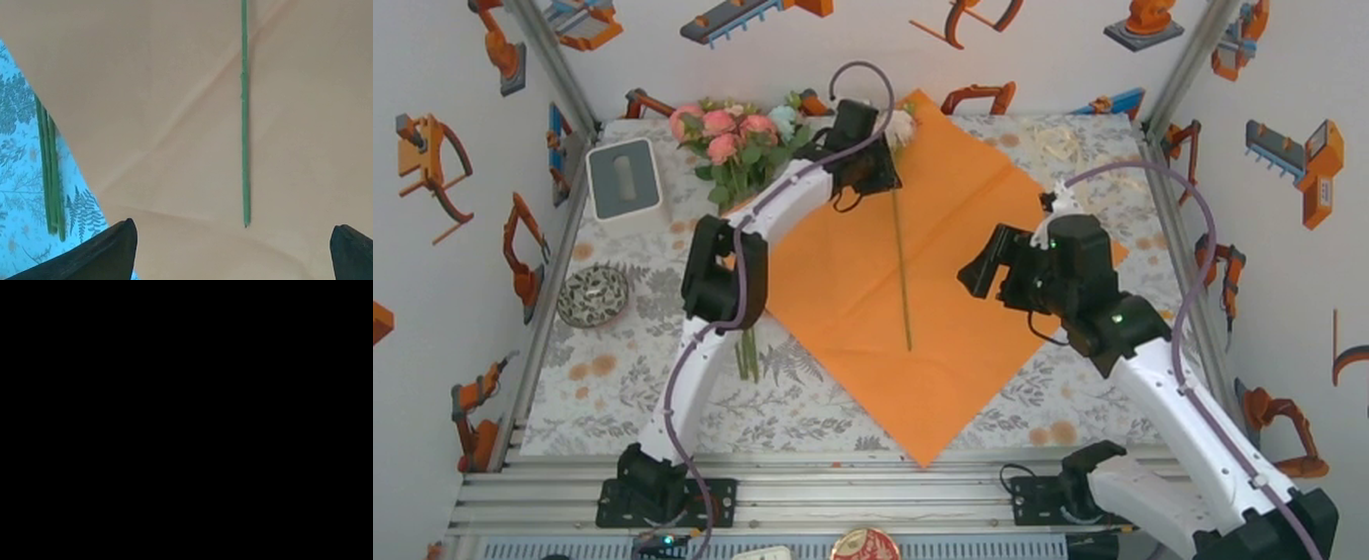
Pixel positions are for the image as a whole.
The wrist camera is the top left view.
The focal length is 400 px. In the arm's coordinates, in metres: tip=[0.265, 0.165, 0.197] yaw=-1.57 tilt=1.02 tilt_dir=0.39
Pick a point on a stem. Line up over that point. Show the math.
Stem: pixel (244, 81)
Spot straight below the gripper: (359, 213)
Error right in the image ≈ -0.100 m
Error up in the image ≈ 0.116 m
Image right, in the arm's axes = (cos(yaw), sin(yaw)) = (cos(-1.57), sin(-1.57)) = (0.001, -1.000)
Image up, in the arm's axes = (-sin(yaw), cos(yaw)) = (1.000, 0.001)
Move = error right × image right + error up × image up = -0.100 × (0.001, -1.000) + 0.116 × (1.000, 0.001) = (0.116, 0.100) m
Goal = tip + move = (0.265, 0.165) + (0.116, 0.100) = (0.381, 0.265) m
Length of the move = √(0.116² + 0.100²) = 0.153 m
Lined up already (within 0.02 m)? 0.153 ≥ 0.02, so no
